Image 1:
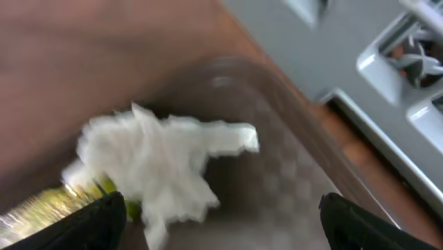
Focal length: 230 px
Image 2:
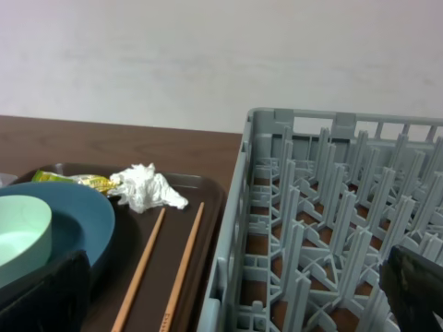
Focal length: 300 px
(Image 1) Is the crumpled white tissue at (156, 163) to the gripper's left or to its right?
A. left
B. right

A.

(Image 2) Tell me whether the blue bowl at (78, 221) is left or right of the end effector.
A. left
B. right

A.

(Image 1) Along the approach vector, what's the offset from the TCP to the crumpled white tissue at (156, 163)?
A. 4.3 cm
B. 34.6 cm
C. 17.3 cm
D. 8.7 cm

A.

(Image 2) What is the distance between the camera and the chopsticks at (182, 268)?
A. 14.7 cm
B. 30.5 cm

B.

